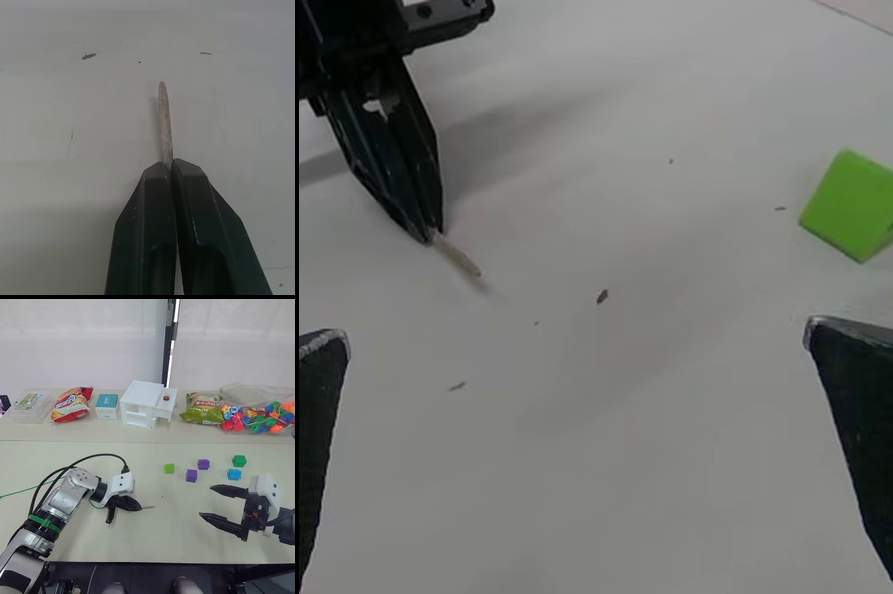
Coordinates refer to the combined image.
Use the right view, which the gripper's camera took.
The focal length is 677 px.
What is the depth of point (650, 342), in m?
0.227
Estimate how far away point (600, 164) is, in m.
0.294
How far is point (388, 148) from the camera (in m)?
0.260
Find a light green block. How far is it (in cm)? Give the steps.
Position in the image: (856, 205)
Edges: (837, 248), (889, 166)
Size in the image = √((889 − 837)² + (248 − 166)²) = 97 px
Physical size ≈ 3.4 cm
Distance from the camera = focal length × physical size / size in the image = 677 × 3.4 / 97 = 23.7 cm
